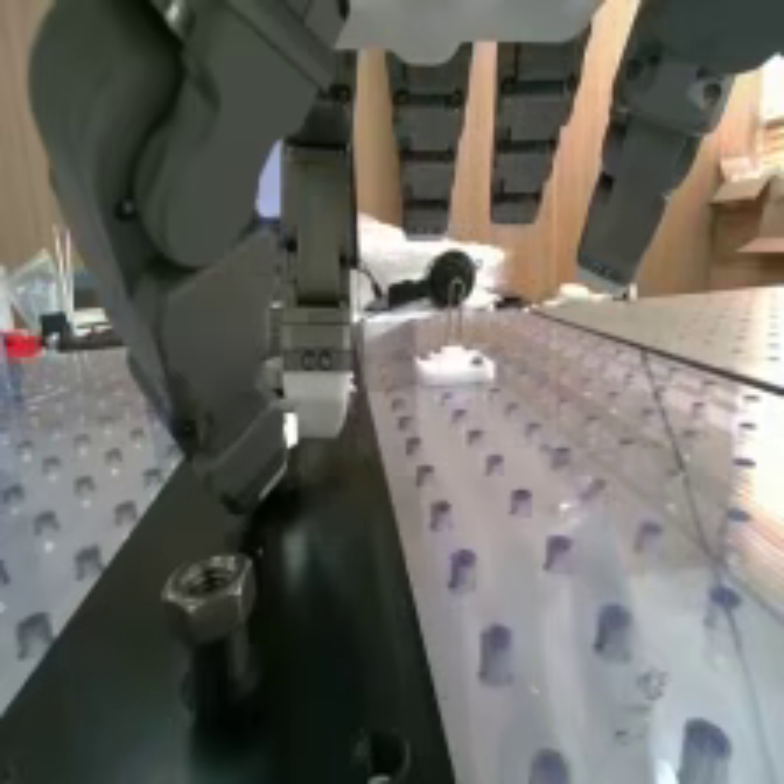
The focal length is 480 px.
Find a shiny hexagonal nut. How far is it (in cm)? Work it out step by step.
Position in the image: (208, 600)
Opposite edges: (199, 561), (224, 634)
Size in the image = √((224 − 199)² + (634 − 561)²) = 77 px
Real size ≈ 1.2 cm
Depth = focal length × real size / size in the image = 480 × 1.2 / 77 = 7.5 cm
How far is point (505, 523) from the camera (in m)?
0.13
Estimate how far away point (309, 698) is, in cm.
7.4
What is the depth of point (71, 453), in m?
0.20
